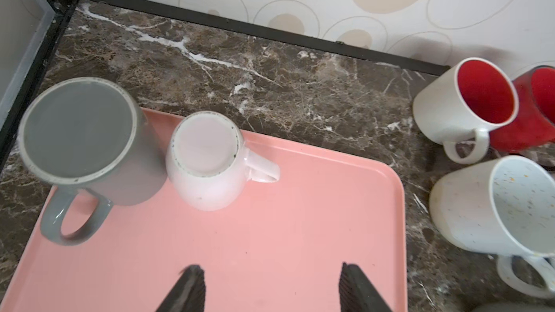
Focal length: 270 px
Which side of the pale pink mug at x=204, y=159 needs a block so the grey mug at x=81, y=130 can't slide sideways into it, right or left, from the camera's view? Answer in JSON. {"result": "left"}
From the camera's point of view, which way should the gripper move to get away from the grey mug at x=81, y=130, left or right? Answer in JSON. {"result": "right"}
